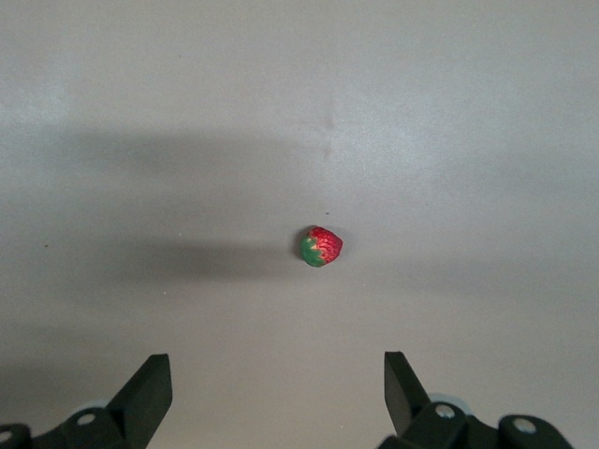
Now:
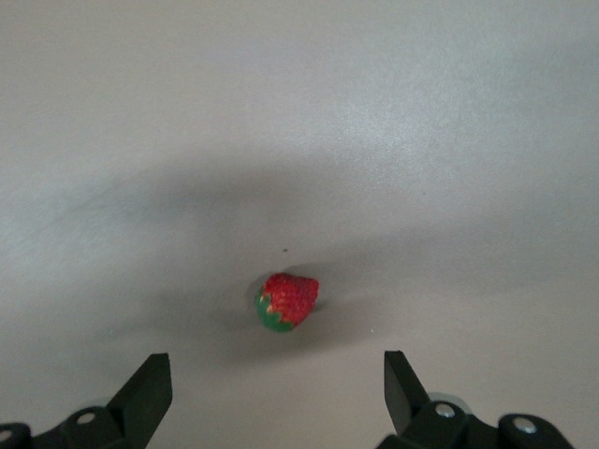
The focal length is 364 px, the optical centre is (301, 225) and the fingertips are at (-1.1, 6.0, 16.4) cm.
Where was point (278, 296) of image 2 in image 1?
[322, 240]
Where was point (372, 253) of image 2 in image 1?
[384, 235]
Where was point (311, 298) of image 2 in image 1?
[338, 249]
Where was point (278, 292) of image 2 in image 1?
[321, 237]
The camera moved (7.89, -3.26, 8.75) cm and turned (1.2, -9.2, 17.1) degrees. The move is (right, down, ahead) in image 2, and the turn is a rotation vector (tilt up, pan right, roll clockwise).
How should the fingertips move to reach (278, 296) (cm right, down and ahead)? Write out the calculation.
In image 1: (322, 240)
Lens distortion: small
Without the rotation = (322, 240) rotated by (-1.2, 9.2, -17.1) degrees = (386, 232)
Shift in x = 386 - 278 = 108 px
Pixels from centre = 386 - 301 = 85 px
Depth = (focal length · move right - pixels from centre · move ahead) / shift = (364 · 7.89 - 85 · 8.75) / 108 = (2871.96 - 743.75) / 108 = 2128.21 / 108 = 19.7 cm
Right of the camera = (x - centre x) · depth / focal length = (278 - 301) · 19.7 / 364 = -1.2 cm
Down from the camera = (y - centre y) · depth / focal length = (296 - 225) · 19.7 / 364 = 3.8 cm
From the fingertips = (right, down, depth) - fingertips = (-1.2, 3.8, 19.7) - (-1.1, 6.0, 16.4) = (-0.1, -2.2, 3.3) cm
If I closed now, would that point be between the fingertips? no
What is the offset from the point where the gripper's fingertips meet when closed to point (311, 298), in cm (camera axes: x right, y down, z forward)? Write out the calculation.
In image 1: (338, 249)
Lens distortion: small
Without the rotation = (338, 249) rotated by (-1.2, 9.2, -17.1) degrees = (405, 236)
Shift in x = 405 - 311 = 94 px
Pixels from centre = 405 - 301 = 104 px
Depth = (focal length · move right - pixels from centre · move ahead) / shift = (364 · 7.89 - 104 · 8.75) / 94 = (2871.96 - 910) / 94 = 1961.96 / 94 = 20.9 cm
Right of the camera = (x - centre x) · depth / focal length = (311 - 301) · 20.9 / 364 = 0.6 cm
Down from the camera = (y - centre y) · depth / focal length = (298 - 225) · 20.9 / 364 = 4.2 cm
From the fingertips = (right, down, depth) - fingertips = (0.6, 4.2, 20.9) - (-1.1, 6.0, 16.4) = (1.7, -1.8, 4.5) cm
If I closed now, would that point be between the fingertips? no
